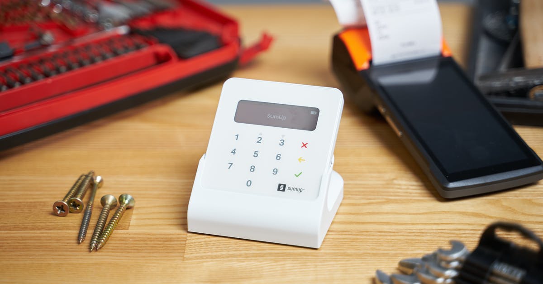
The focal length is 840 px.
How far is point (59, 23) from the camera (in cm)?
78.4
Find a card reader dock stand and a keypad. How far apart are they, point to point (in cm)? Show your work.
Card reader dock stand: pixel (269, 164), depth ≈ 59.0 cm
Keypad: pixel (266, 164), depth ≈ 59.0 cm
Offset across the image ≈ 0.3 cm
Depth offset = 59.0 - 59.0 = 0.0 cm
Distance = sqrt(offset across the image^2 + depth offset^2) = sqrt(0.3^2 + 0.0^2) = 0.3 cm
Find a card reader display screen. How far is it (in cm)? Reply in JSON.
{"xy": [455, 122], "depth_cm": 65.7}
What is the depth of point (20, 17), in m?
0.786
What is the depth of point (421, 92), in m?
0.688
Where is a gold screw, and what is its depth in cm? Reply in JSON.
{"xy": [89, 209], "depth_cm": 61.7}
